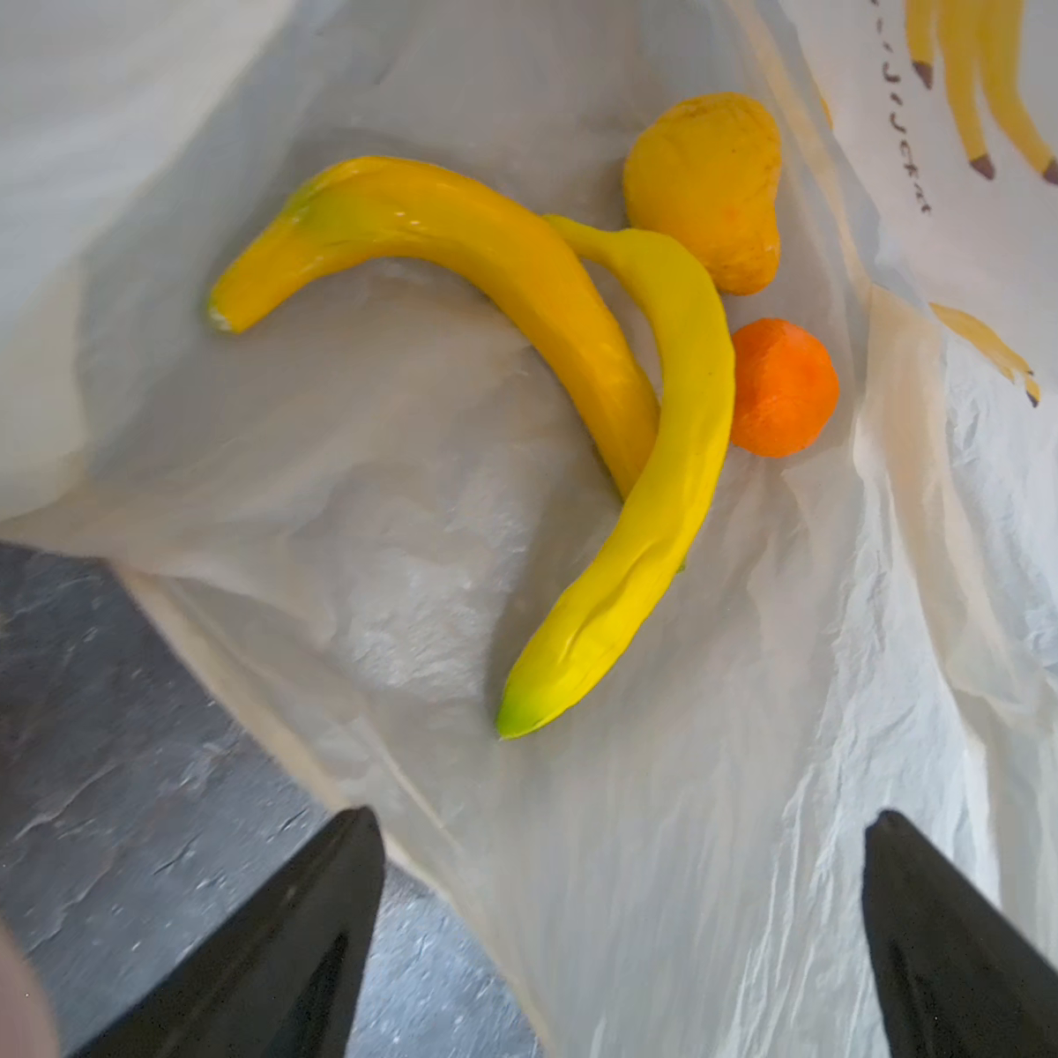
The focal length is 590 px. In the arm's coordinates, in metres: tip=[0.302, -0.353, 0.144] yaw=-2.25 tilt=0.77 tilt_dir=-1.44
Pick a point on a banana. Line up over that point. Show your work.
Banana: at (379, 207)
Going straight down, the gripper lands at: (393, 696)
Error right in the image ≈ -0.013 m
Error up in the image ≈ 0.145 m
Image right, in the arm's axes = (cos(yaw), sin(yaw)) = (cos(-2.25), sin(-2.25)) = (-0.628, -0.778)
Image up, in the arm's axes = (-sin(yaw), cos(yaw)) = (0.778, -0.628)
Move = error right × image right + error up × image up = -0.013 × (-0.628, -0.778) + 0.145 × (0.778, -0.628) = (0.121, -0.081) m
Goal = tip + move = (0.302, -0.353) + (0.121, -0.081) = (0.423, -0.434) m
Distance to move = √(0.121² + (-0.081)²) = 0.146 m
Lined up already (within 0.02 m)? 0.146 ≥ 0.02, so no
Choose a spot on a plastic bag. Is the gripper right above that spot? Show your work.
Plastic bag: at (332, 443)
Going straight down, the gripper lands at: (393, 696)
Error right in the image ≈ -0.021 m
Error up in the image ≈ 0.079 m
Image right, in the arm's axes = (cos(yaw), sin(yaw)) = (cos(-2.25), sin(-2.25)) = (-0.628, -0.778)
Image up, in the arm's axes = (-sin(yaw), cos(yaw)) = (0.778, -0.628)
Move = error right × image right + error up × image up = -0.021 × (-0.628, -0.778) + 0.079 × (0.778, -0.628) = (0.075, -0.033) m
Goal = tip + move = (0.302, -0.353) + (0.075, -0.033) = (0.377, -0.386) m
Distance to move = √(0.075² + (-0.033)²) = 0.082 m
Lined up (within 0.02 m)? 0.082 ≥ 0.02, so no
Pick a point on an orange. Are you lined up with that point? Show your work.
Orange: at (785, 372)
Going straight down, the gripper lands at: (393, 696)
Error right in the image ≈ 0.157 m
Error up in the image ≈ 0.120 m
Image right, in the arm's axes = (cos(yaw), sin(yaw)) = (cos(-2.25), sin(-2.25)) = (-0.628, -0.778)
Image up, in the arm's axes = (-sin(yaw), cos(yaw)) = (0.778, -0.628)
Move = error right × image right + error up × image up = 0.157 × (-0.628, -0.778) + 0.120 × (0.778, -0.628) = (-0.005, -0.198) m
Goal = tip + move = (0.302, -0.353) + (-0.005, -0.198) = (0.297, -0.551) m
Distance to move = √((-0.005)² + (-0.198)²) = 0.198 m
Lined up (within 0.02 m)? 0.198 ≥ 0.02, so no
